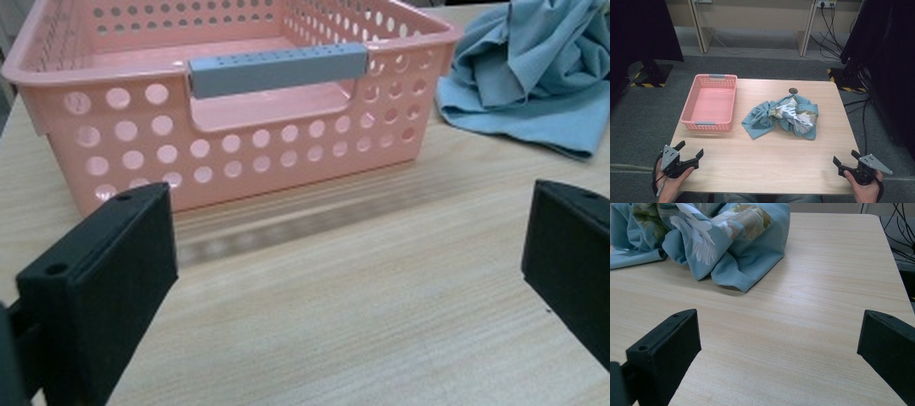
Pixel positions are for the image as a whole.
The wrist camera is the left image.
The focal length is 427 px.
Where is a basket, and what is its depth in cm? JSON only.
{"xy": [224, 83], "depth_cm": 17.4}
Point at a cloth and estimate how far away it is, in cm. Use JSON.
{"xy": [578, 53], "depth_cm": 31.8}
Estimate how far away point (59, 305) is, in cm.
6.0
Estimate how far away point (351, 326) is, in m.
0.170
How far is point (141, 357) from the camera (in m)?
0.156
